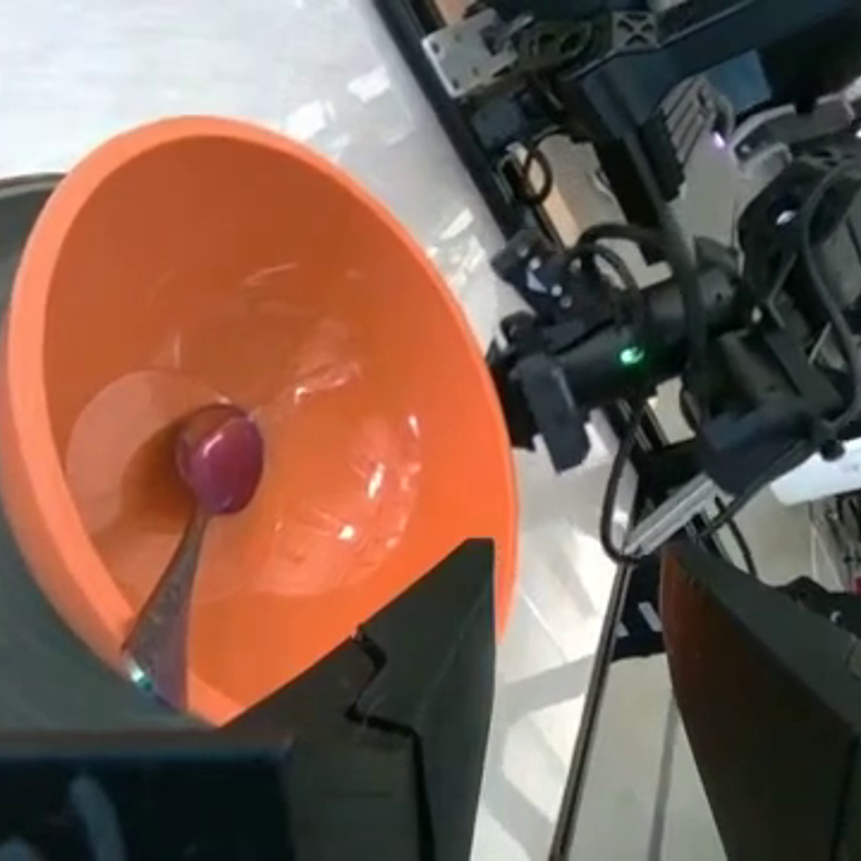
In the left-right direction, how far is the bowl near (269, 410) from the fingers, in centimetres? 11.7 centimetres left
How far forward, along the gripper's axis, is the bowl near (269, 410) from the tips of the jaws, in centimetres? 22.5 centimetres
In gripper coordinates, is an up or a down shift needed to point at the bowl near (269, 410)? down
